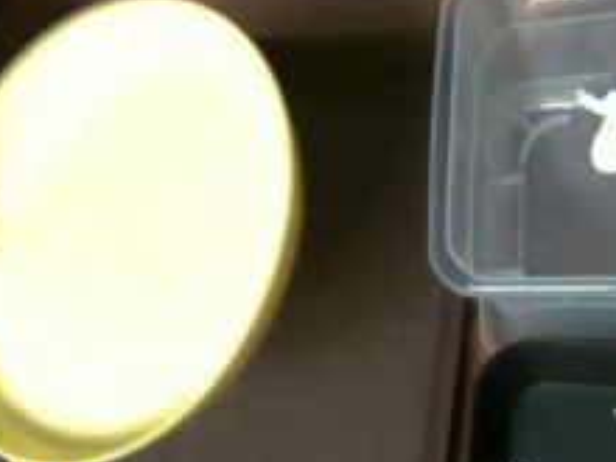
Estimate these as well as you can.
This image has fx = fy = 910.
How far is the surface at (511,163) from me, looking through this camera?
0.418m

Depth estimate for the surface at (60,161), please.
0.410m

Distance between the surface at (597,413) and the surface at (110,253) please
0.214m

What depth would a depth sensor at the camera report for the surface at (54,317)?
0.375m

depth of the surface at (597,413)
0.376m

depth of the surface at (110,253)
0.371m

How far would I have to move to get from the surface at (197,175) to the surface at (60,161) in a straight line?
0.083m

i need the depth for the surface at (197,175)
0.360m

